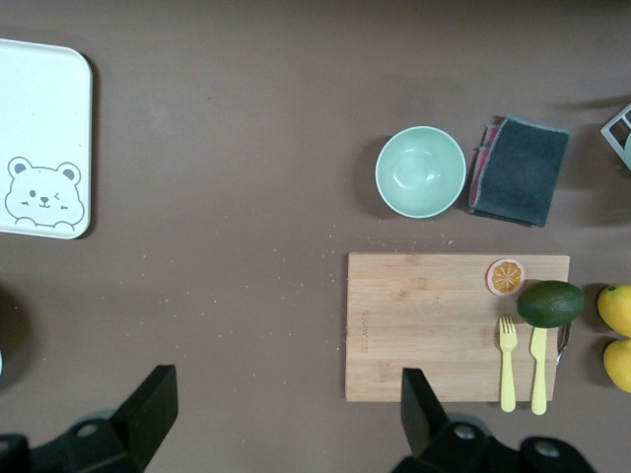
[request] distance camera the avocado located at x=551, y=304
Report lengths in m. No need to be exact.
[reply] 0.51 m
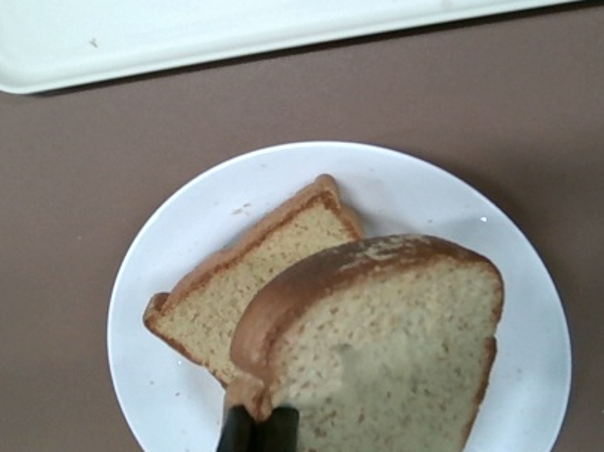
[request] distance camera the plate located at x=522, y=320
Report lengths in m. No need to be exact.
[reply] 0.26 m
